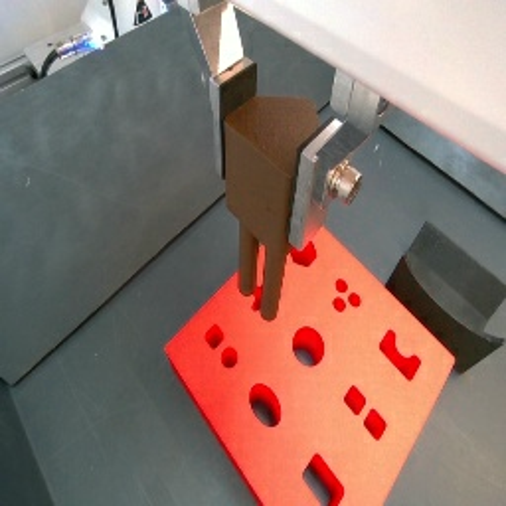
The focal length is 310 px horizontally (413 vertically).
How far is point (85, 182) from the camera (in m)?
0.387
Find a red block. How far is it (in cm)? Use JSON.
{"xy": [299, 376], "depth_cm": 33.0}
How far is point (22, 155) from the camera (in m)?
0.352
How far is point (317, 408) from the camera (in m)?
0.316
